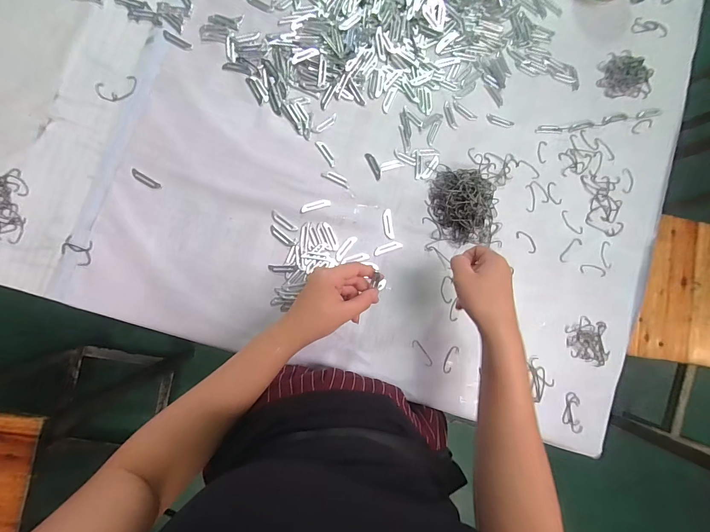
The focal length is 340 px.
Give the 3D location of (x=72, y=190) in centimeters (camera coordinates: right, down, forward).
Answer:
(-35.9, -9.6, 42.8)

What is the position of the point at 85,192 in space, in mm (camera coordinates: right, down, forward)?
(-344, -93, 428)

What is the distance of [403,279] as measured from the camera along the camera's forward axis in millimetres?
472

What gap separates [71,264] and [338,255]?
1.092 feet

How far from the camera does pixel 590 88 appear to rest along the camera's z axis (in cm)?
51.5

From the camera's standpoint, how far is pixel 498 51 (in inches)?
19.83

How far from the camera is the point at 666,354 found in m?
0.69

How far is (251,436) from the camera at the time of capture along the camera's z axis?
319 millimetres

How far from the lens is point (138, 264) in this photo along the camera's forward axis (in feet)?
1.39

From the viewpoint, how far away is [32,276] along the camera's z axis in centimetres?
41.2

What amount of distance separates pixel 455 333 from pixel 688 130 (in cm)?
112.2

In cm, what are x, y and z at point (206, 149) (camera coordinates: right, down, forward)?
(-19.7, -15.4, 44.5)

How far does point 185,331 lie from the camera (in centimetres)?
42.3

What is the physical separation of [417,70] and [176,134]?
1.135 ft

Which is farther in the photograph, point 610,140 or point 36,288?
point 610,140

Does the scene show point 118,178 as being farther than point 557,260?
No

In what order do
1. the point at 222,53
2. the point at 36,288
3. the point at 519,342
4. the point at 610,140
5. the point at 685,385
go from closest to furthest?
the point at 519,342, the point at 36,288, the point at 222,53, the point at 610,140, the point at 685,385

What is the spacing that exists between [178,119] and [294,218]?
198 millimetres

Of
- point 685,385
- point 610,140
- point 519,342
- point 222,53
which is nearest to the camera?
point 519,342

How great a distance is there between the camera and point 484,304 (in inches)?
13.09

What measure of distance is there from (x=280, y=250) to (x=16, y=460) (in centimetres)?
56.6

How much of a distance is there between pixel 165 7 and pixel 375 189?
376 millimetres

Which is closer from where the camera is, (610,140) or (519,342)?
(519,342)
